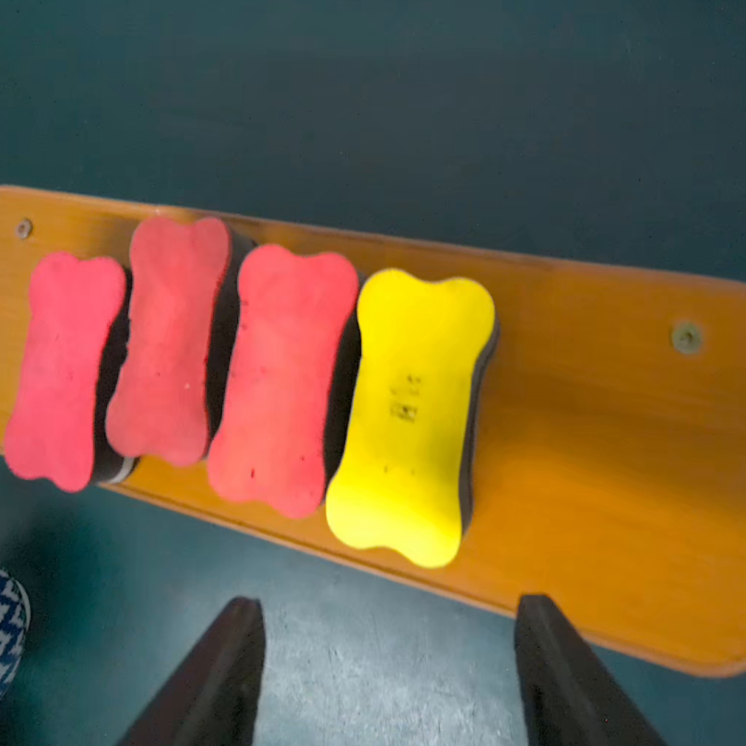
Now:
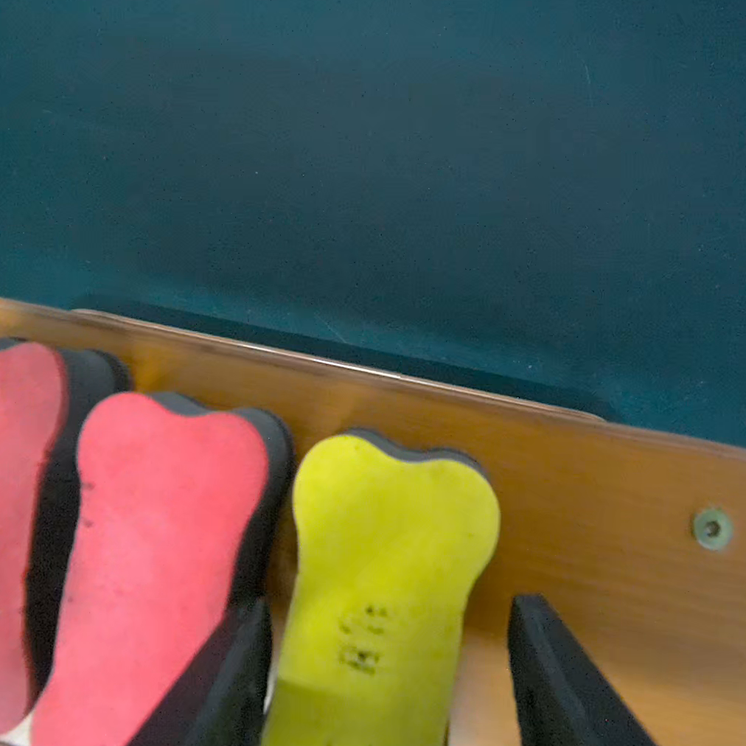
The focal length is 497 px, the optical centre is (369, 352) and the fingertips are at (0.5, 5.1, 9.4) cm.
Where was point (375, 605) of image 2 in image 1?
[413, 375]
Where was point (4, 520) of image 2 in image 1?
[193, 328]
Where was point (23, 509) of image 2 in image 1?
[205, 319]
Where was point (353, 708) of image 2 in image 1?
[400, 444]
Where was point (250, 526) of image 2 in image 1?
[347, 324]
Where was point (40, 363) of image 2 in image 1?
[215, 228]
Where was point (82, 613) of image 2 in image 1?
[240, 384]
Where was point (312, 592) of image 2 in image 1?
[370, 368]
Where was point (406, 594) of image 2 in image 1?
[433, 366]
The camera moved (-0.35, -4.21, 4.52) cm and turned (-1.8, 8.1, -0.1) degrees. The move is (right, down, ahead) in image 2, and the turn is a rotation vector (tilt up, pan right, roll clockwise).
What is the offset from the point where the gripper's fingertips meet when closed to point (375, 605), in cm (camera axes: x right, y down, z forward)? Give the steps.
In image 1: (413, 375)
Lens distortion: small
Corrected for the turn = (413, 375) rotated by (1.8, -8.1, 0.1) degrees = (343, 359)
Parallax in y = 359 - 605 = -246 px
Pixels from centre = 359 - 352 = 7 px
Depth = (focal length * move down - pixels from centre * move ahead) / parallax = (497 * (-4.21) - 7 * 4.52) / (-246) = (-2092.37 - 31.64) / (-246) = -2124.01 / (-246) = 8.6 cm
Right of the camera ≈ 0.1 cm
Down from the camera ≈ 4.1 cm
From the fingertips = (right, down, depth) - fingertips = (0.1, 4.1, 8.6) - (0.5, 5.1, 9.4) = (-0.4, -1.0, -0.8) cm
Between the fingers? maybe
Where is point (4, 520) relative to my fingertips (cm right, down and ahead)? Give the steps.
In image 1: (193, 328)
Lens distortion: small
Corrected for the turn = (193, 328) rotated by (1.8, -8.1, 0.1) degrees = (109, 310)
Parallax in y = 310 - 520 = -210 px
Pixels from centre = 310 - 352 = -42 px
Depth = (focal length * move down - pixels from centre * move ahead) / parallax = (497 * (-4.21) - (-42) * 4.52) / (-210) = (-2092.37 - (-189.84)) / (-210) = -1902.53 / (-210) = 9.1 cm
Right of the camera ≈ -6.7 cm
Down from the camera ≈ 2.9 cm
From the fingertips = (right, down, depth) - fingertips = (-6.7, 2.9, 9.1) - (0.5, 5.1, 9.4) = (-7.2, -2.2, -0.3) cm
Between the fingers? no
